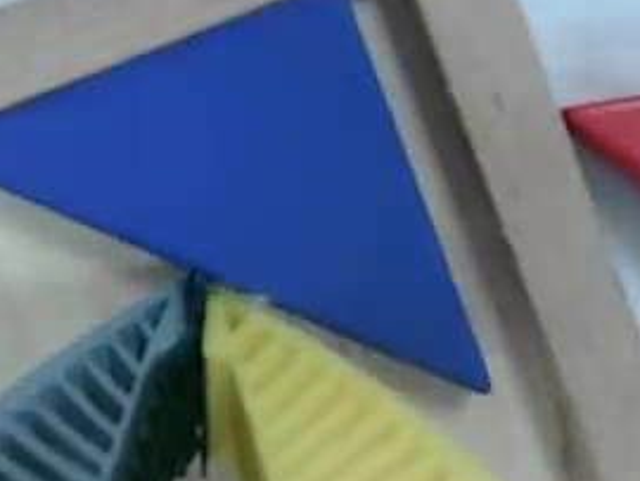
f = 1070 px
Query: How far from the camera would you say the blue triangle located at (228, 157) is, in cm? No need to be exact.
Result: 12
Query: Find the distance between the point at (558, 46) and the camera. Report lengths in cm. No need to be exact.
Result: 12
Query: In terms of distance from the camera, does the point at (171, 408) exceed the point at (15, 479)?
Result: Yes.
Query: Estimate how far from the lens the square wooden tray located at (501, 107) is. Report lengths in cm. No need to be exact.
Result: 11
